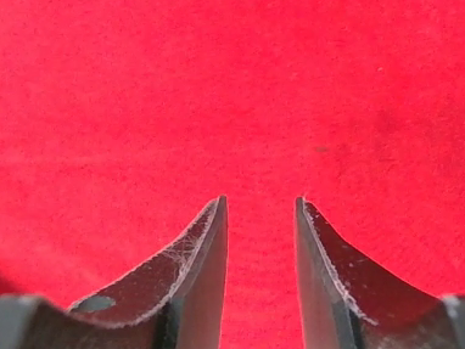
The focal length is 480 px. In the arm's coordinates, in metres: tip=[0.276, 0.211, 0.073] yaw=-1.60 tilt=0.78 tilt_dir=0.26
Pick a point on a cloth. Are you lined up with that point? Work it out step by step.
Cloth: at (407, 41)
Spot straight below the gripper: (298, 177)
Offset right in the image ~ 0.043 m
Offset up in the image ~ 0.056 m
Image right, in the arm's axes = (cos(yaw), sin(yaw)) = (cos(-1.60), sin(-1.60)) = (-0.029, -1.000)
Image up, in the arm's axes = (-sin(yaw), cos(yaw)) = (1.000, -0.029)
Move = offset right * image right + offset up * image up = 0.043 * (-0.029, -1.000) + 0.056 * (1.000, -0.029) = (0.055, -0.045) m
New position = tip + move = (0.276, 0.211) + (0.055, -0.045) = (0.331, 0.166) m
Length of the move = sqrt(0.055**2 + (-0.045)**2) = 0.071 m
Lined up (within 0.02 m)? 0.071 >= 0.02, so no
